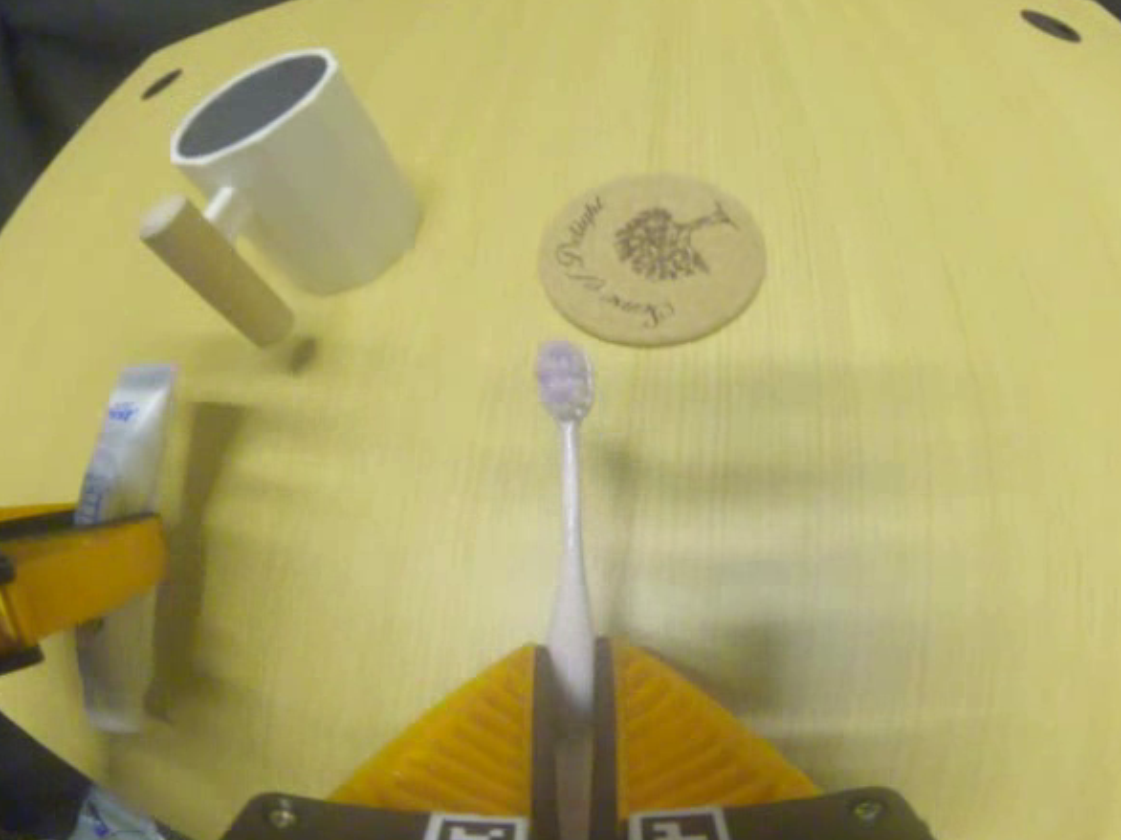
| the round brown coaster width across | 9.1 cm |
